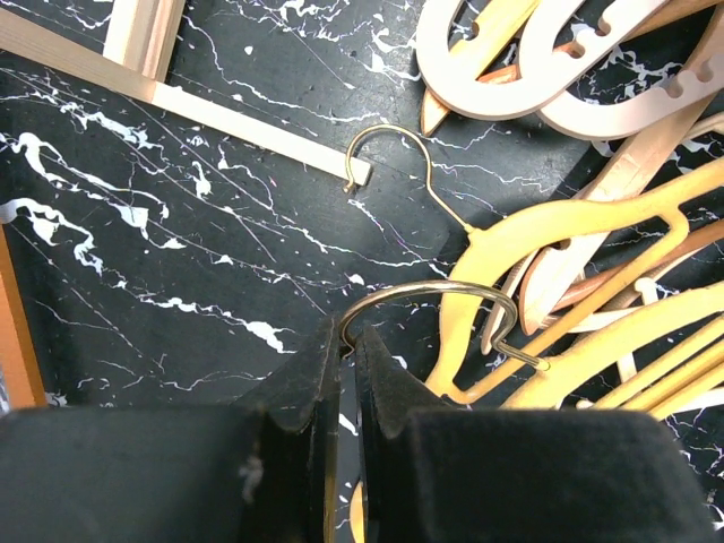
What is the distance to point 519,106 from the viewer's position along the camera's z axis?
0.680ft

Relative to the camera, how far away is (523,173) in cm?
25.5

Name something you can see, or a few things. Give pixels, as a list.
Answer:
- yellow hanger (566, 226)

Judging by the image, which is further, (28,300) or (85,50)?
(28,300)

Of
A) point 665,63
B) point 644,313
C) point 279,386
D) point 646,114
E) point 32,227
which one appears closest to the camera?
point 279,386

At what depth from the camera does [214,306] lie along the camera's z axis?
11.16 inches

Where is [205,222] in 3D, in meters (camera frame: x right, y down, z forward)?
(-0.091, -0.032, 0.273)

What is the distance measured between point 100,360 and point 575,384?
0.286 meters

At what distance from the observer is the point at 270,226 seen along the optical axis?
0.890 feet

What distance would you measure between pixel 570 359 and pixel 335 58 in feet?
0.652

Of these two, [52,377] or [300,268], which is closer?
[300,268]

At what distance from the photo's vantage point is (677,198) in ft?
0.674

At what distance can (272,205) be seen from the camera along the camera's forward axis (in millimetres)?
269

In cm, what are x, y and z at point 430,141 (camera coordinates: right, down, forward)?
(4.4, -7.6, 25.5)

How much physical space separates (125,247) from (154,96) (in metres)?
0.097

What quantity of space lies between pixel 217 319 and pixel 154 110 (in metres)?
0.133

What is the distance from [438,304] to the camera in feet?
0.892

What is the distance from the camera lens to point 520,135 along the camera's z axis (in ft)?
0.824
